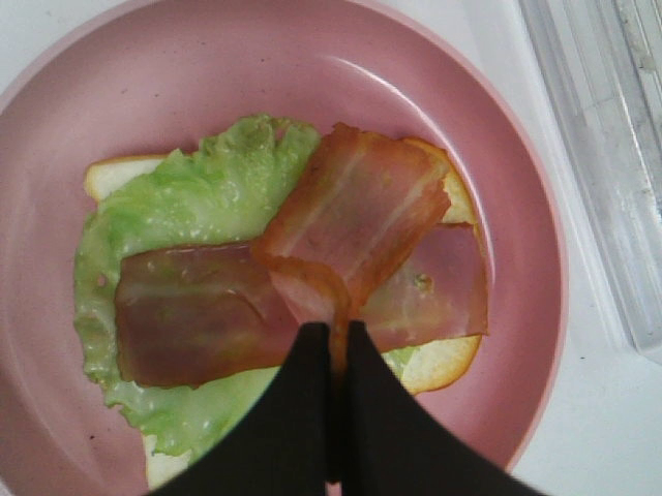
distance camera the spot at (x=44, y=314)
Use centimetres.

17.4 cm.

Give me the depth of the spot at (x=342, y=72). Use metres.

0.194 m.

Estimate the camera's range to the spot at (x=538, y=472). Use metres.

0.226 m.

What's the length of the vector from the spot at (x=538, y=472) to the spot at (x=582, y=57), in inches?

7.2 in.

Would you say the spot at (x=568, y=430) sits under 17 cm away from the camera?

No.

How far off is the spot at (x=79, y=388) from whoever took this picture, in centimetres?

17.8 cm.

